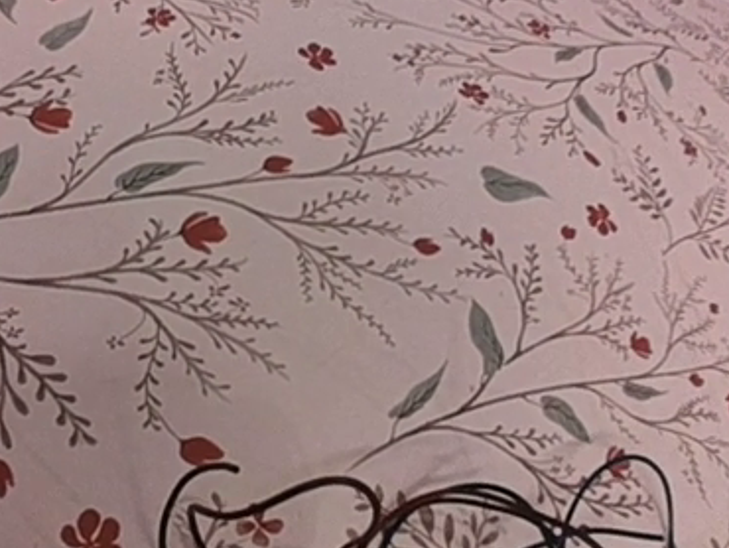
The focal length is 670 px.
what depth is the point at (450, 56) at
(in mm)

311 millimeters

delta depth the point at (359, 231) vs the point at (87, 310)? (in mm)

48 millimeters

Give me the range from the camera to the point at (239, 519). (in mm)

173 millimeters

Tell which is farther away: the point at (339, 491) or the point at (647, 8).

The point at (647, 8)

So how far away from us is the point at (326, 371) in this picture? (in mm)

205 millimeters

